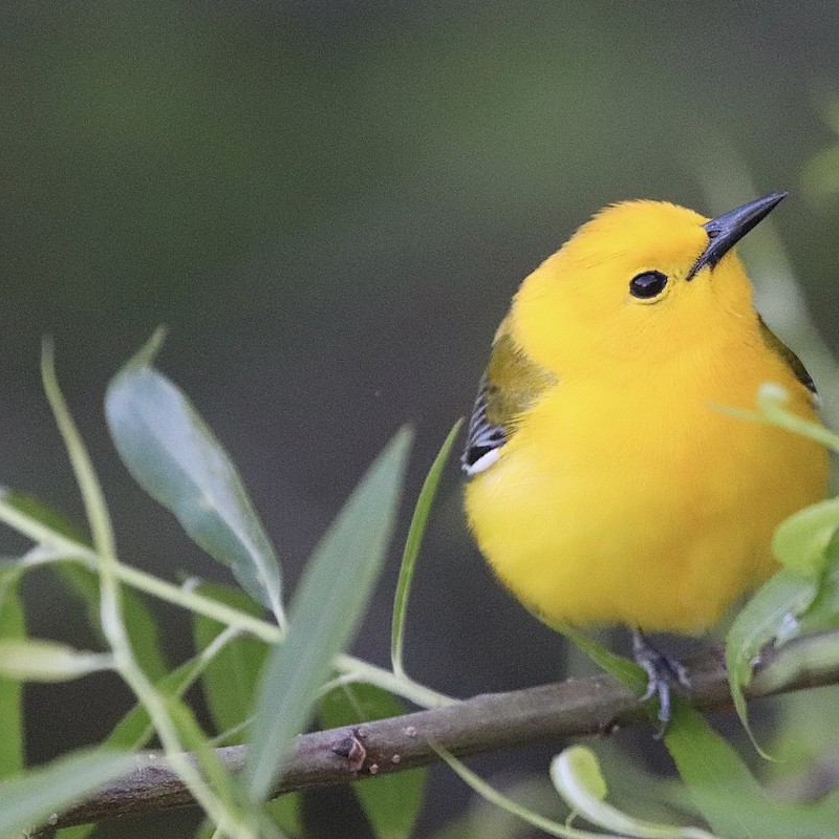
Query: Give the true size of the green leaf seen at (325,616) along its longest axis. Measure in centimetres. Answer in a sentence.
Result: In real life, the green leaf seen at (325,616) is about 6.4 cm long.
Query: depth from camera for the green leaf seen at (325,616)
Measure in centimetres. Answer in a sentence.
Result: Looking through the camera, the green leaf seen at (325,616) is about 35.4 cm away.
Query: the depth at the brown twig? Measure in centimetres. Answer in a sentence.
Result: From the viewpoint of this photo, the brown twig is 46.9 cm away.
